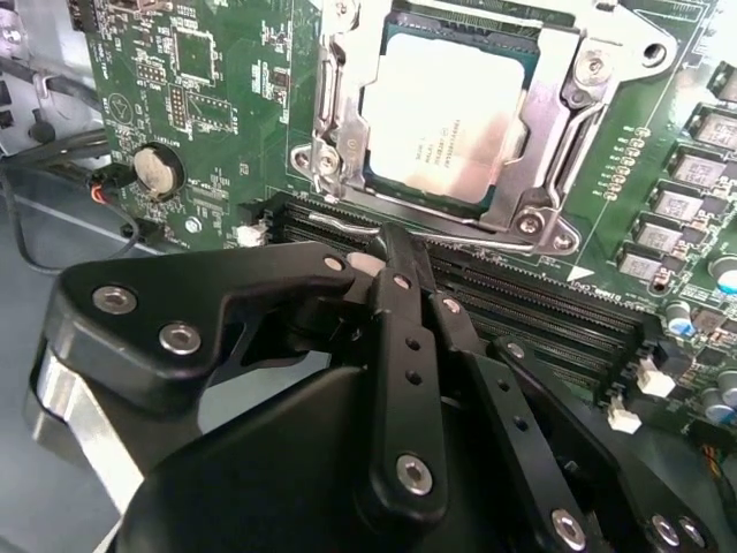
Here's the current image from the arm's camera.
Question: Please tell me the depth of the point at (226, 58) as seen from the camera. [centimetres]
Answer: ~15.8 centimetres

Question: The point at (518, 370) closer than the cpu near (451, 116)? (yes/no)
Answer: yes

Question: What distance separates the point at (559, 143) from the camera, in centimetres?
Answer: ~12.8 centimetres

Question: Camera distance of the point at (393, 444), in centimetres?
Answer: ~6.5 centimetres

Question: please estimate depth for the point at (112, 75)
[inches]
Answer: ~7.1 inches

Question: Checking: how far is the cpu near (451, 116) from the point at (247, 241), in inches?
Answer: ~3.5 inches

